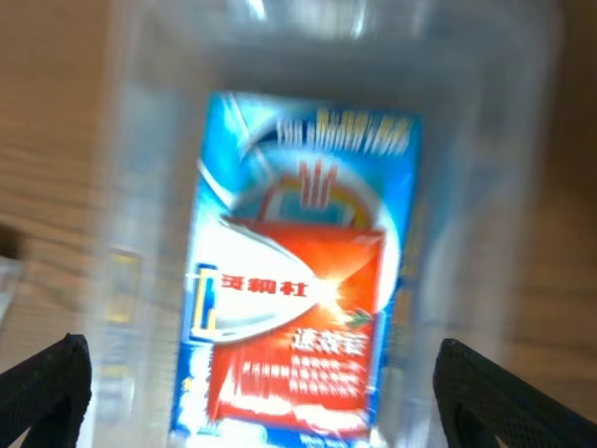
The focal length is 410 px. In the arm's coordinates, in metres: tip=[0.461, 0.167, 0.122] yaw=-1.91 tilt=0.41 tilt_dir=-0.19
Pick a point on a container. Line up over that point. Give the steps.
Container: at (445, 60)
Where the gripper would land: (275, 290)
Gap right in the image ≈ 0.092 m
Gap up in the image ≈ 0.121 m
Image right, in the arm's axes = (cos(yaw), sin(yaw)) = (cos(-1.91), sin(-1.91)) = (-0.333, -0.943)
Image up, in the arm's axes = (-sin(yaw), cos(yaw)) = (0.943, -0.333)
Move = gap right × image right + gap up × image up = 0.092 × (-0.333, -0.943) + 0.121 × (0.943, -0.333) = (0.083, -0.127) m
New position = tip + move = (0.461, 0.167) + (0.083, -0.127) = (0.544, 0.040) m
Length of the move = √(0.083² + (-0.127)²) = 0.152 m
Lined up to begin with (within 0.02 m)? 0.152 ≥ 0.02, so no
